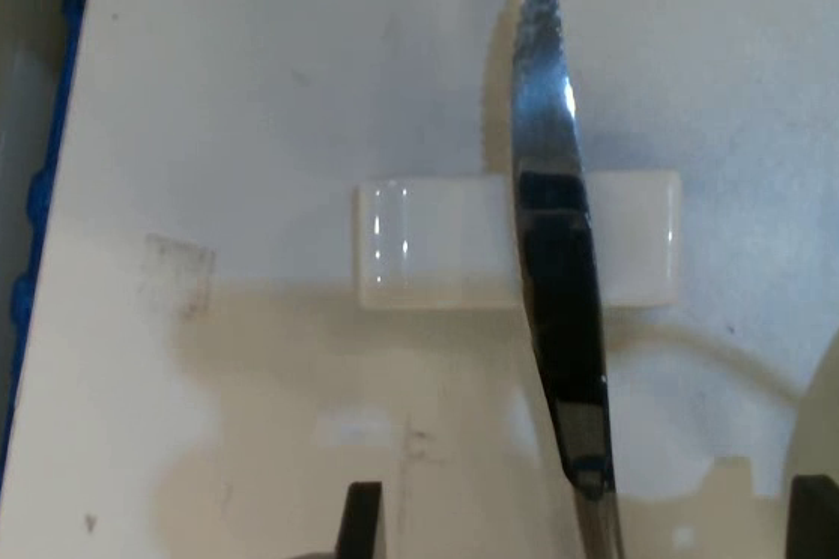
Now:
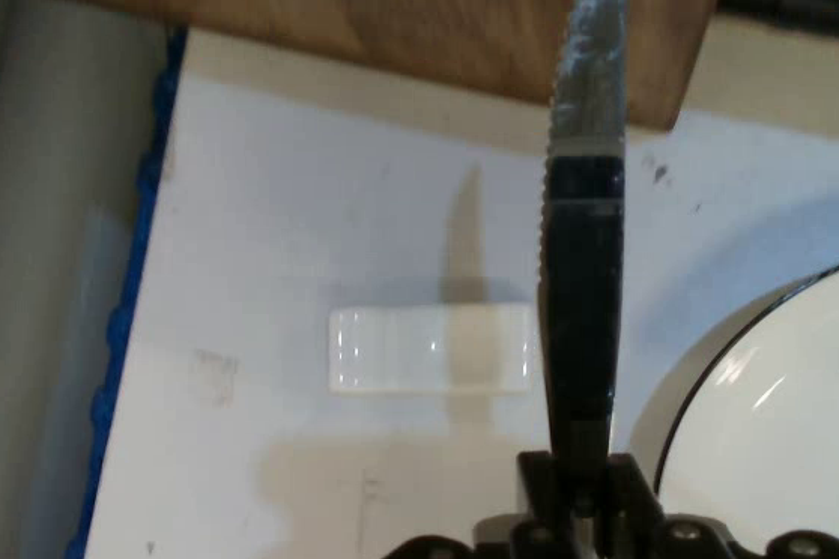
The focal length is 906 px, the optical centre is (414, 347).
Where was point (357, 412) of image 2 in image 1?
[397, 333]
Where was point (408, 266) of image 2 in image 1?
[478, 110]
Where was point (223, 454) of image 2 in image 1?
[196, 392]
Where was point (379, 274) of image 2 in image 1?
[433, 122]
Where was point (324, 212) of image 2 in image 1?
[345, 22]
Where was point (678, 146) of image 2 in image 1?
out of view
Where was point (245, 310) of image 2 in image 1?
[225, 176]
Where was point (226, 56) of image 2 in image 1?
out of view
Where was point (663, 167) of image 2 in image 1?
out of view
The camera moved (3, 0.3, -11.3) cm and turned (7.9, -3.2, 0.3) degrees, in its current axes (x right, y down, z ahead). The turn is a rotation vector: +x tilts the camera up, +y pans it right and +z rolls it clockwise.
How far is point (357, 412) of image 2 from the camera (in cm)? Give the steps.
Same point in image 1: (397, 333)
Lens distortion: small
Without the rotation = (397, 333) rotated by (-7.9, 3.2, -0.3) degrees = (448, 458)
Disparity in x = 448 - 357 = 91 px
Pixels from centre = 448 - 414 = 34 px
Depth = (focal length * move right - pixels from centre * move ahead) / disparity = (906 * 3 - 34 * (-11.3)) / 91 = (2718 - (-384.2)) / 91 = 3102.2 / 91 = 34.1 cm
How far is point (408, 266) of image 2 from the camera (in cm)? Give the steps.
Same point in image 1: (478, 110)
Lens distortion: small
Without the rotation = (478, 110) rotated by (-7.9, 3.2, -0.3) degrees = (526, 238)
Disparity in x = 526 - 408 = 118 px
Pixels from centre = 526 - 414 = 112 px
Depth = (focal length * move right - pixels from centre * move ahead) / disparity = (906 * 3 - 112 * (-11.3)) / 118 = (2718 - (-1265.6)) / 118 = 3983.6 / 118 = 33.8 cm
